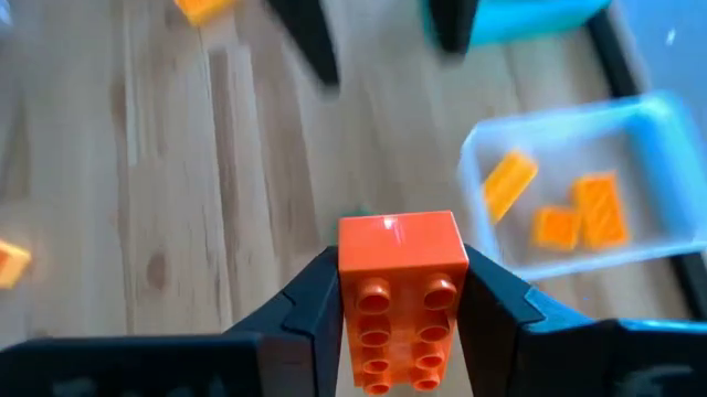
the yellow-orange block at column 514, row 172 width (real) (meters) = 0.03
farther item, the yellow-orange block at column 514, row 172 vs the red-orange block at column 403, row 263 = yellow-orange block
distance the red-orange block at column 403, row 263 to the yellow-orange block at column 514, row 172 (meters) = 0.28
